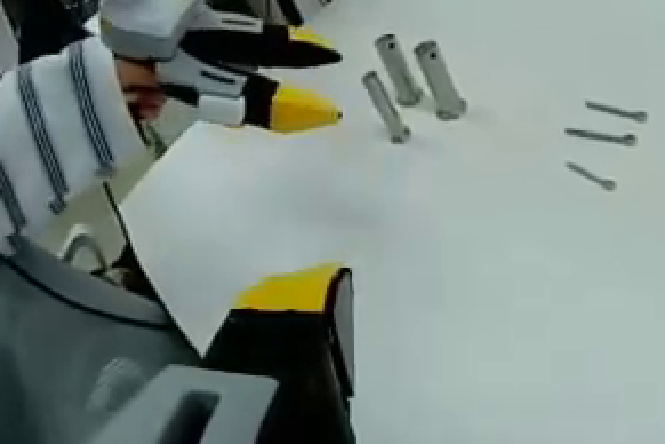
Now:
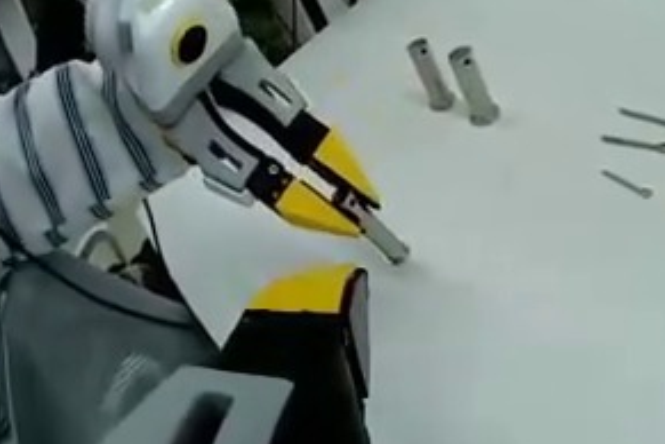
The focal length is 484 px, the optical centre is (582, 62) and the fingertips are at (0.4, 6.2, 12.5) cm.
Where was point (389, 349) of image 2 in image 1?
[373, 348]
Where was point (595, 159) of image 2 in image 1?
[559, 152]
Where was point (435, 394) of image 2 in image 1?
[410, 394]
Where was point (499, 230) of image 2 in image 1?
[466, 225]
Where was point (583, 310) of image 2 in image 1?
[550, 305]
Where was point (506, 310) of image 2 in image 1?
[475, 307]
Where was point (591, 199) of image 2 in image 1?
[558, 194]
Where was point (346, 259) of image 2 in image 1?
[326, 259]
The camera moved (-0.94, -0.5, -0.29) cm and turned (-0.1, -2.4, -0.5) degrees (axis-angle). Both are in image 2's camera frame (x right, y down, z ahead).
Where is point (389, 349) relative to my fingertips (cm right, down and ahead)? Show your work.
In image 1: (373, 348)
Lens distortion: too large to triangulate
Estimated depth ≈ 23.2 cm
Right of the camera ≈ -11.4 cm
Down from the camera ≈ 16.8 cm
Offset = (right, down, depth) - fingertips = (-11.4, 16.8, 23.2) - (0.4, 6.2, 12.5) = (-11.8, 10.6, 10.7) cm
Between the fingers? no
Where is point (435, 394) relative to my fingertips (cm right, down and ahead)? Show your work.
In image 1: (410, 394)
Lens distortion: too large to triangulate
Estimated depth ≈ 20.6 cm
Right of the camera ≈ -7.9 cm
Down from the camera ≈ 17.8 cm
Offset = (right, down, depth) - fingertips = (-7.9, 17.8, 20.6) - (0.4, 6.2, 12.5) = (-8.3, 11.6, 8.1) cm
Between the fingers? no
